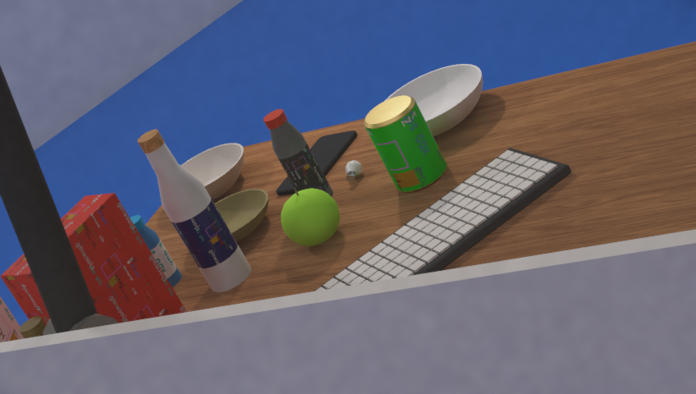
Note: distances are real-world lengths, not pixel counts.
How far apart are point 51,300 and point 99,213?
0.856ft

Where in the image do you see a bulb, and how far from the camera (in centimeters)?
(353, 170), 220.1 centimeters

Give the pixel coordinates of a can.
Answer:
(405,144)

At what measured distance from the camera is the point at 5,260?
4.905 metres

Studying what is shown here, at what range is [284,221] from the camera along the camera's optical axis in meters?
2.067

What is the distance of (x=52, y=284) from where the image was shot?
1.721 m

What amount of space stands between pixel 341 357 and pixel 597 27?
2998 millimetres

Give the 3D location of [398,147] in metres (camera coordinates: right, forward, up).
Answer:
(0.065, 2.057, 0.064)

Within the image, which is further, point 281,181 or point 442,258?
point 281,181

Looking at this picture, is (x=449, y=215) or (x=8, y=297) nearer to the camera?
(x=449, y=215)

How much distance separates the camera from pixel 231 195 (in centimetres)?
228.6

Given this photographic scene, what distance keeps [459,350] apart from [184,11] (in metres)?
4.693

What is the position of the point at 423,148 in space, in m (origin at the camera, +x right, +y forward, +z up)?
(0.099, 2.066, 0.062)

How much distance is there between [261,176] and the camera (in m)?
2.380

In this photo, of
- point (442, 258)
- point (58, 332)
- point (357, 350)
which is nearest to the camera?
point (357, 350)

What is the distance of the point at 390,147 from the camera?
205.9 centimetres

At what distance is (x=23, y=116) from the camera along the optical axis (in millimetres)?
5680

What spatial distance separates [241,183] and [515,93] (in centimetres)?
44.7

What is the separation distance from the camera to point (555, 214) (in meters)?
1.869
